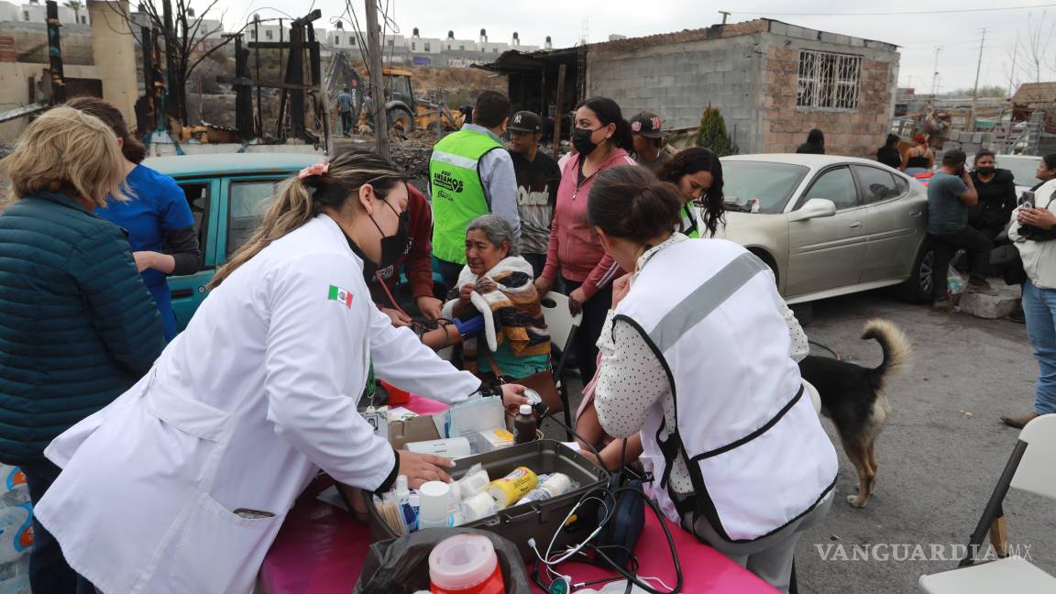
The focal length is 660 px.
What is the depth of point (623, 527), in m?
1.662
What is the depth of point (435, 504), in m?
1.547
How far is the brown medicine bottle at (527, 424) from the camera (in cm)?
204.9
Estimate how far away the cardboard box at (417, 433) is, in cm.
210.9
